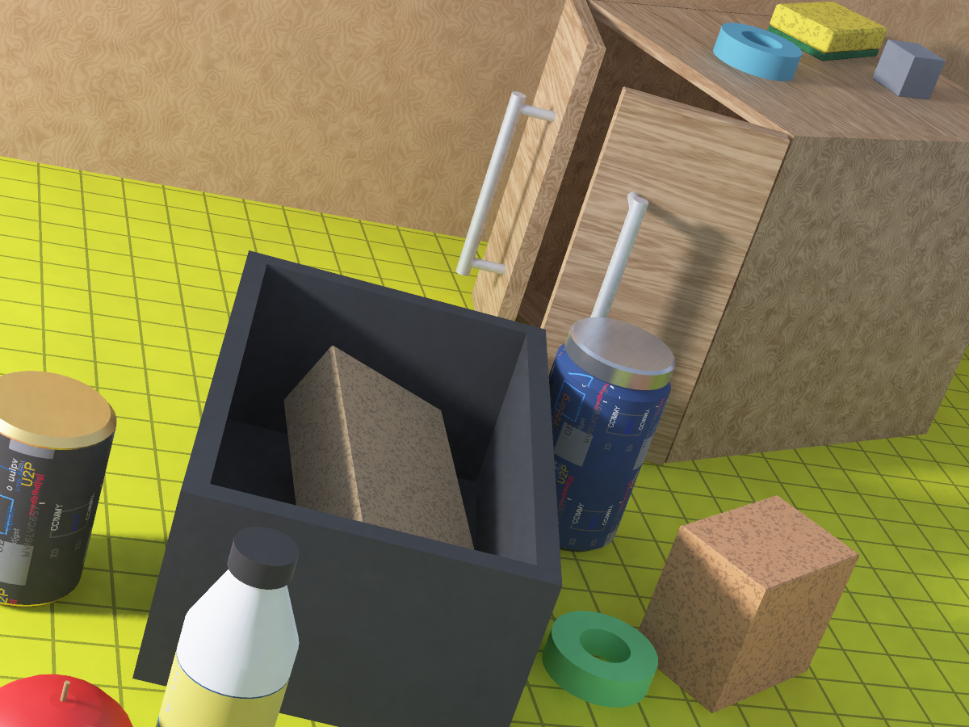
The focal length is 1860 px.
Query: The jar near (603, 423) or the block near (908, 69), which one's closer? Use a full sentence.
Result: Of the jar near (603, 423) and the block near (908, 69), the one nearer the lens is the jar.
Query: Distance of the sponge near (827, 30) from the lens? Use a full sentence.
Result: The scene depth at the sponge near (827, 30) is 4.7 feet.
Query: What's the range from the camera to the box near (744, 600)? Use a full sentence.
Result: The camera is separated from the box near (744, 600) by 3.5 feet.
